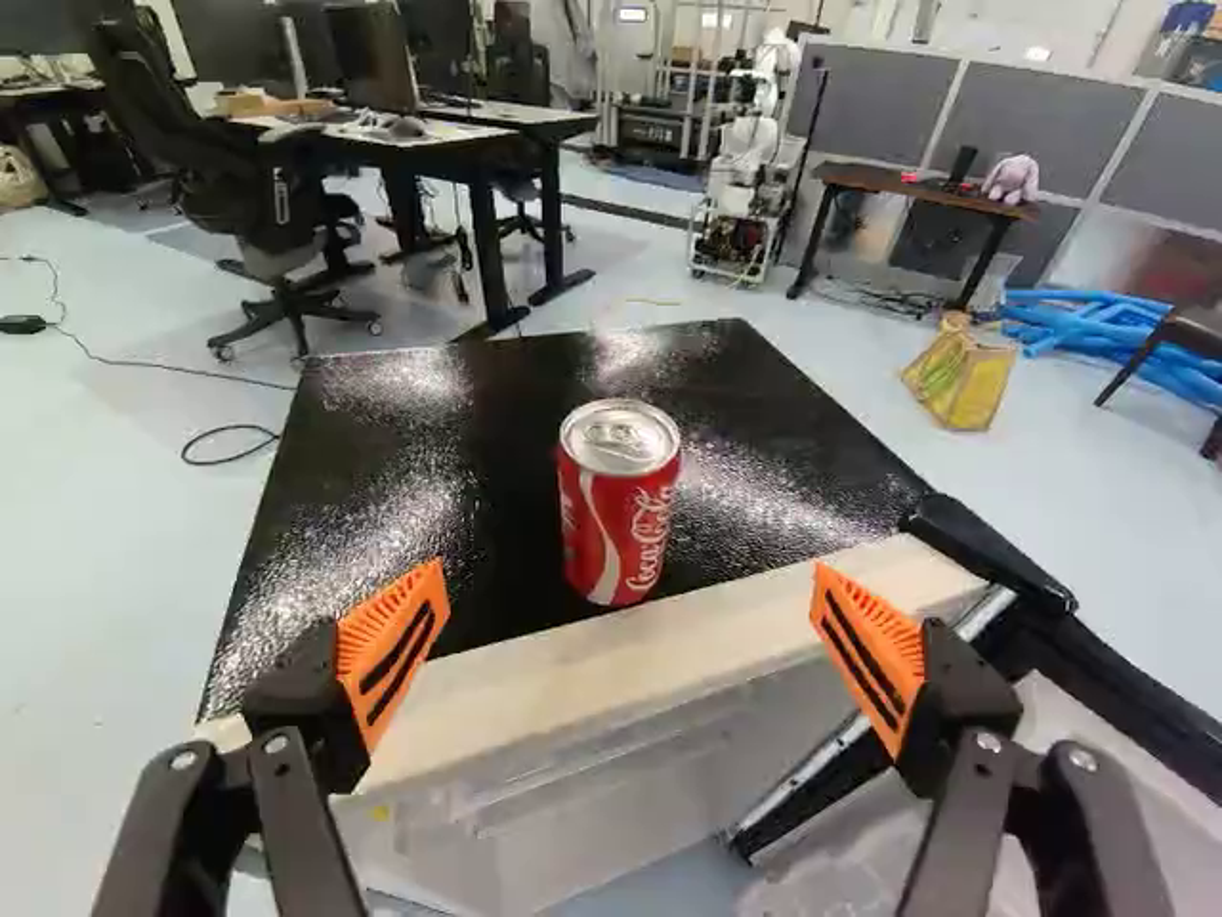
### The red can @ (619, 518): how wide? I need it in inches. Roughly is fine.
2 inches

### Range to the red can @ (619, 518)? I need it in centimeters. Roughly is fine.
21 centimeters

